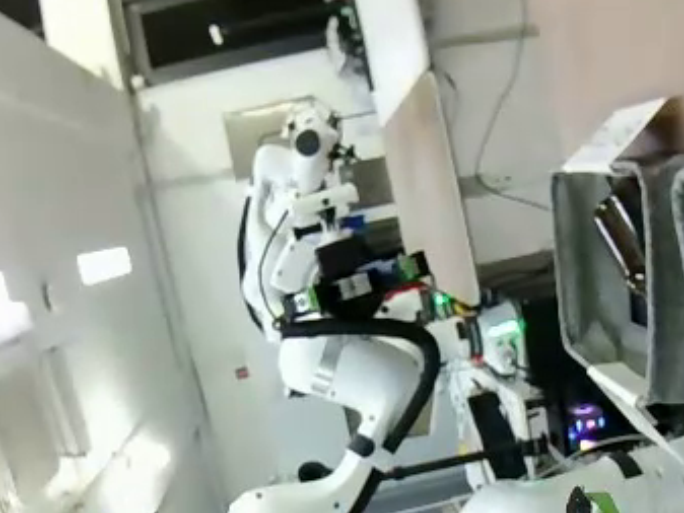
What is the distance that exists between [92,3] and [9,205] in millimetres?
2797

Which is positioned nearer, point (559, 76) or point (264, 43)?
point (559, 76)

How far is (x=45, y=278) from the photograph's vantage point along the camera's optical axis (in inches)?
132.52

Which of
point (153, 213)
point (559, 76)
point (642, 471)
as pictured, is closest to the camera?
point (642, 471)

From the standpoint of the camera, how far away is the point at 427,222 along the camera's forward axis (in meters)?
2.331

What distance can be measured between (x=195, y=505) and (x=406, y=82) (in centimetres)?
361.7

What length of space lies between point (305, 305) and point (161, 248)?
16.384 feet

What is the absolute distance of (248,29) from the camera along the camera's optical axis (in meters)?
5.788

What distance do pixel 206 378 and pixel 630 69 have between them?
5317mm

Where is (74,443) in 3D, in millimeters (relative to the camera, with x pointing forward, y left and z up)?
(3132, 1221, -825)

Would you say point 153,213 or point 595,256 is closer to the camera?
point 595,256

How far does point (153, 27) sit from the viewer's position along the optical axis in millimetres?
5749

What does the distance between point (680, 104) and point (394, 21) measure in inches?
62.34

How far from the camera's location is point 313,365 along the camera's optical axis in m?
0.811

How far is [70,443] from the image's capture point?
3.078 m

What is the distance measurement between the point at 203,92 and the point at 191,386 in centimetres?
234.3

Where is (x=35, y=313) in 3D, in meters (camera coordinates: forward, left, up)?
(3.119, 1.372, -0.229)

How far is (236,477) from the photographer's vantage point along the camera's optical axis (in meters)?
5.751

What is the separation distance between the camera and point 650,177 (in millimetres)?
593

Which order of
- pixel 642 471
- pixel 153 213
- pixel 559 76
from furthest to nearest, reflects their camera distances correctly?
pixel 153 213 → pixel 559 76 → pixel 642 471

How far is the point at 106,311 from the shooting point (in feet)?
13.488

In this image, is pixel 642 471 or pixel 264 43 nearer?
pixel 642 471

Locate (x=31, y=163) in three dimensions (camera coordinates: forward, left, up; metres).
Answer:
(3.519, 1.563, 0.504)
